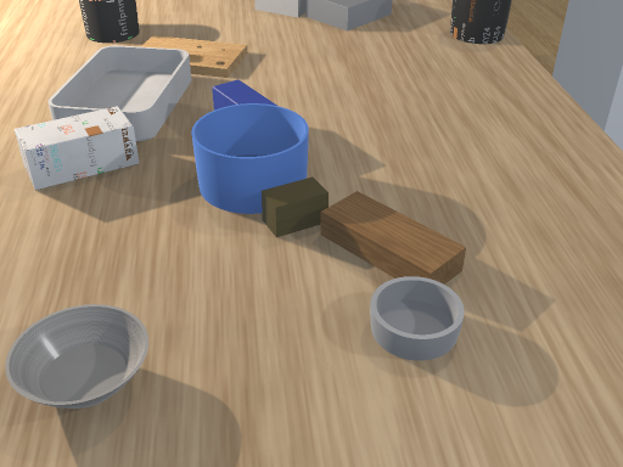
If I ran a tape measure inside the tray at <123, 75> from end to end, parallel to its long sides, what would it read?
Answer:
Roughly 0.156 m
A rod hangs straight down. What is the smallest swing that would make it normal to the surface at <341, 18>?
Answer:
Roughly 90°
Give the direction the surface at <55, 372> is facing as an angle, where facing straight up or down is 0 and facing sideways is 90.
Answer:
Roughly 0°
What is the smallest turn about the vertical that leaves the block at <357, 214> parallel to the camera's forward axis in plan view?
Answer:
Roughly 45°
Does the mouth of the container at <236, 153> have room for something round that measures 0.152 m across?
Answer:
Nope
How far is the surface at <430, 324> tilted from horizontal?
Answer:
Roughly 0°
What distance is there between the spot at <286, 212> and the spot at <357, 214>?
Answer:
Roughly 0.056 m
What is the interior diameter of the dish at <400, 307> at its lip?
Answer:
Roughly 0.055 m
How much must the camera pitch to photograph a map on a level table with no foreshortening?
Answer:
Roughly 54°
